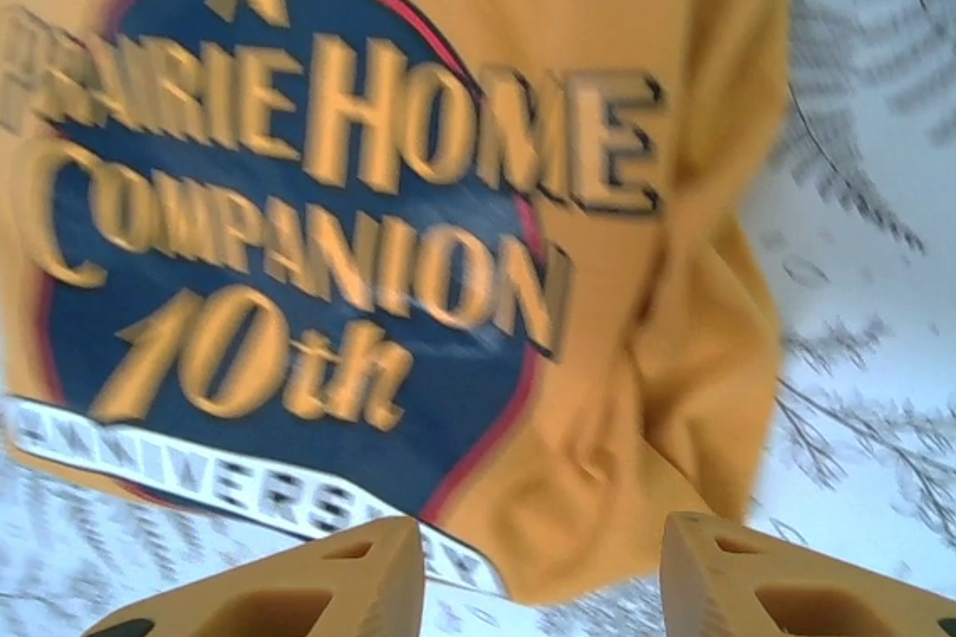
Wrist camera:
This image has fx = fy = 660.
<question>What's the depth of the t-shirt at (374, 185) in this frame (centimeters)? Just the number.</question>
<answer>15.1</answer>
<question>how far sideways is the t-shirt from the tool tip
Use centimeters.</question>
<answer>3.8 to the left</answer>
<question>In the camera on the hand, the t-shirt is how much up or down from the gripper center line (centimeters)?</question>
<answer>3.1 up</answer>
